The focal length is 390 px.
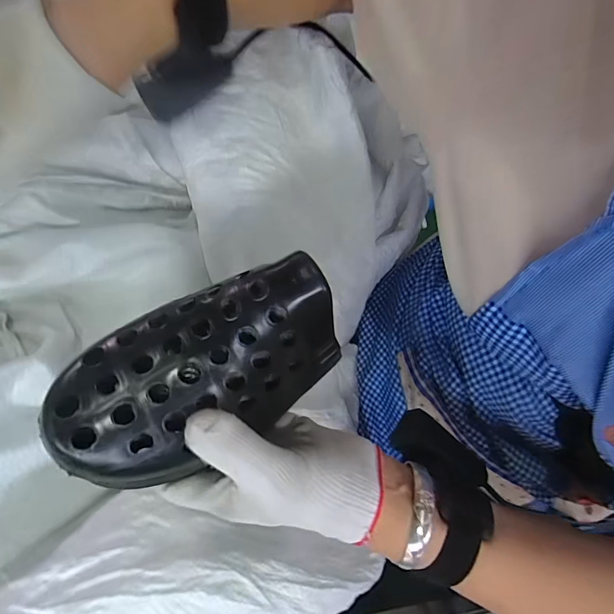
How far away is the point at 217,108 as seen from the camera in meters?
0.31

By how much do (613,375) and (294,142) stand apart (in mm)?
273

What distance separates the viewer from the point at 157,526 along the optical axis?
0.809 ft

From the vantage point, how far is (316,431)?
0.812 feet

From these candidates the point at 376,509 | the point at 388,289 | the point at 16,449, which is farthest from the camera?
the point at 388,289

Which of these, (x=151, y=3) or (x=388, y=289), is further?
(x=388, y=289)

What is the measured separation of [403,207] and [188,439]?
327 mm

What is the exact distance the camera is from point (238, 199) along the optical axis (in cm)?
29.7

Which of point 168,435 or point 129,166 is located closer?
point 168,435

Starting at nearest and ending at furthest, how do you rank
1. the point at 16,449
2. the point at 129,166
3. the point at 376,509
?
the point at 376,509, the point at 16,449, the point at 129,166

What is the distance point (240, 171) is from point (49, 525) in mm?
285

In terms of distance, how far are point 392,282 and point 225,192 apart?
0.753 ft

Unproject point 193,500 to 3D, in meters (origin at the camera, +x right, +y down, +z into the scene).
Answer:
(-0.065, 0.111, 0.224)

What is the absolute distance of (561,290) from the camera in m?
0.22

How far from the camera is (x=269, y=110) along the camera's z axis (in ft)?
1.07

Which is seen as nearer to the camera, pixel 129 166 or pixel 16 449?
pixel 16 449

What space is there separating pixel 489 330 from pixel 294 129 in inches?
8.96

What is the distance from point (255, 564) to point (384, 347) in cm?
23.0

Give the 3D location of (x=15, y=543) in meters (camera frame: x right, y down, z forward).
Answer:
(-0.192, 0.155, 0.257)

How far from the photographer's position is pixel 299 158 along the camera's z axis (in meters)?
0.32

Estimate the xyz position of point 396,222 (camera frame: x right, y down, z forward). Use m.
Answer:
(0.094, -0.089, 0.410)

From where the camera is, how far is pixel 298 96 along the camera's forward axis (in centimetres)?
35.1

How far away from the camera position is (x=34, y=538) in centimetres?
26.3
